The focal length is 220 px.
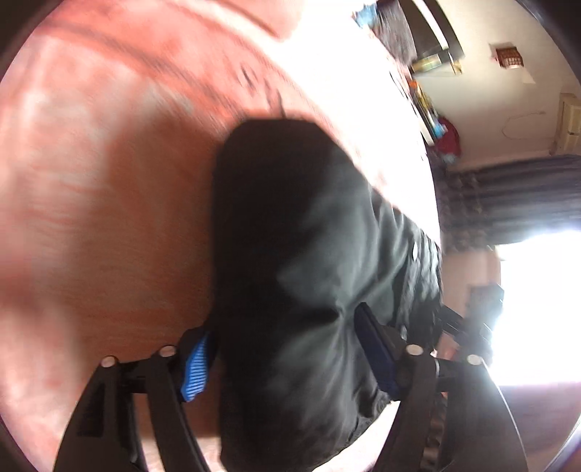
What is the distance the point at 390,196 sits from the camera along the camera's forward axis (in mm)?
362

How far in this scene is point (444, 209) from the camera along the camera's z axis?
211.4cm

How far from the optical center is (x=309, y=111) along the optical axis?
0.223 meters

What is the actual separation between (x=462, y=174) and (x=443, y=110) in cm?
94.8

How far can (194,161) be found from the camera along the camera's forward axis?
129 millimetres

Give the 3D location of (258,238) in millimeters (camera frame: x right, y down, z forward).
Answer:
(-16, -4, 114)

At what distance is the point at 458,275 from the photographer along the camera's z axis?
1.915 meters

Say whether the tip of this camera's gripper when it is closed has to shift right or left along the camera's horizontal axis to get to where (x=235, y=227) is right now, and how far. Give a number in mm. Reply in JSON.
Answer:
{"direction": "left", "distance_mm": 30}

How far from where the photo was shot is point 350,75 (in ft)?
1.165

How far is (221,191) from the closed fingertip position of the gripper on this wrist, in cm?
8.1

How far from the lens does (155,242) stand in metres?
0.110

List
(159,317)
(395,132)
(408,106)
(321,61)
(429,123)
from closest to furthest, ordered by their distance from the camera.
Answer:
1. (159,317)
2. (321,61)
3. (395,132)
4. (408,106)
5. (429,123)

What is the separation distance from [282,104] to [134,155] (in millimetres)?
153

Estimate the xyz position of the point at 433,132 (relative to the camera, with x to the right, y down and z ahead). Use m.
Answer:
(1.207, -0.964, 1.412)

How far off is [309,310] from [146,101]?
16.8 cm

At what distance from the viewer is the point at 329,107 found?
260 mm

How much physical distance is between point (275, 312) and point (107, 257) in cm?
9.5

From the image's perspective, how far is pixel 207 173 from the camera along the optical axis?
0.444ft

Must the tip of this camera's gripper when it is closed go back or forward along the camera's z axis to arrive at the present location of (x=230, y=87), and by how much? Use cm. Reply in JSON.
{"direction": "forward", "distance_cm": 1.9}

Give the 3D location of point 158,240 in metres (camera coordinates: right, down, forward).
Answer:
(-0.075, -0.004, 0.111)

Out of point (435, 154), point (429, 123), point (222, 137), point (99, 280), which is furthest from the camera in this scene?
point (435, 154)

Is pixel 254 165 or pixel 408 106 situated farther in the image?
pixel 408 106

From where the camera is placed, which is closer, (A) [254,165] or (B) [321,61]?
(A) [254,165]

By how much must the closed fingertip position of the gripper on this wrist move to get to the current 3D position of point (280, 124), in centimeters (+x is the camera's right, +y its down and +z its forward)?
(-0.6, -11.8, 0.5)

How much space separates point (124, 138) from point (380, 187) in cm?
34.8

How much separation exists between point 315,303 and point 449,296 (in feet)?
8.379

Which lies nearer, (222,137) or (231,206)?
(231,206)
